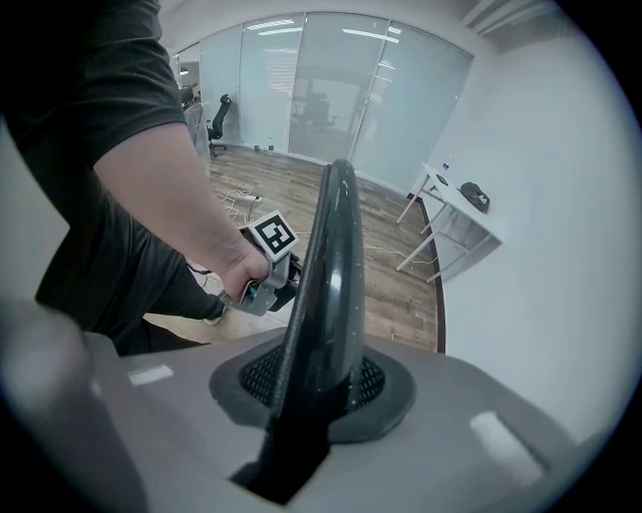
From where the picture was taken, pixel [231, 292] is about 203 millimetres away.
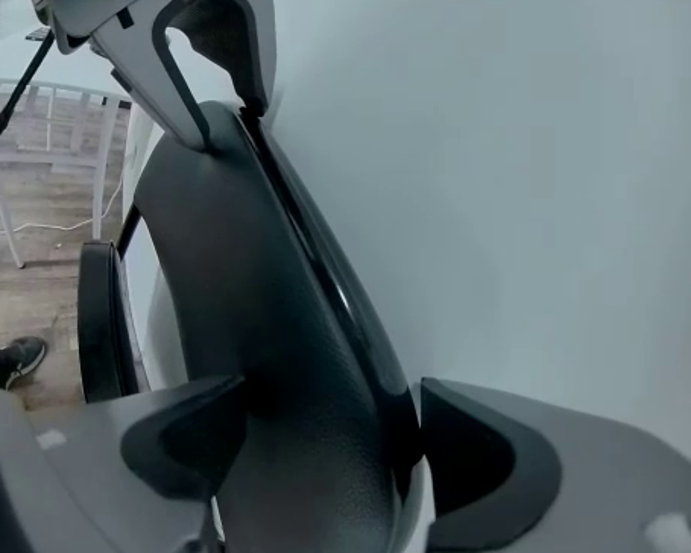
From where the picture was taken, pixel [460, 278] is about 104 millimetres away.
